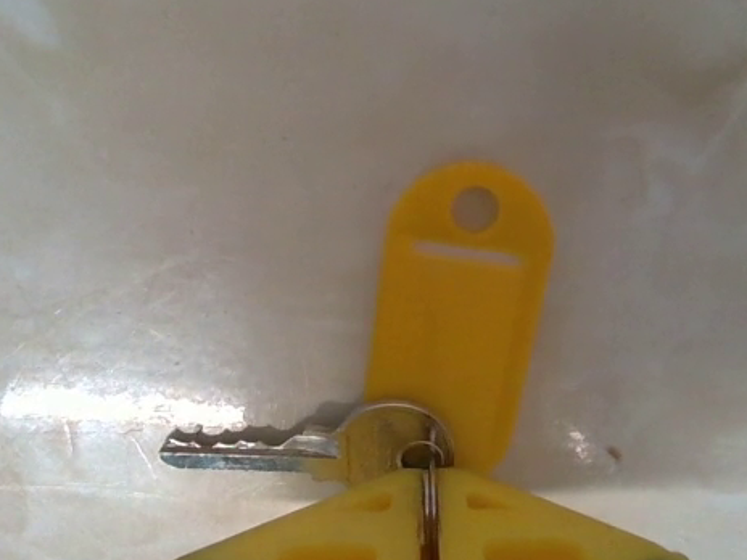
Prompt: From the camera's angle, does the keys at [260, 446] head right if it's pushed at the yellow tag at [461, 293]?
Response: yes

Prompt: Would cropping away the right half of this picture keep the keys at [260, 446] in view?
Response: yes

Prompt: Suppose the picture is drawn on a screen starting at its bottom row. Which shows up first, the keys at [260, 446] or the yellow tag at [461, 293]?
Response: the keys

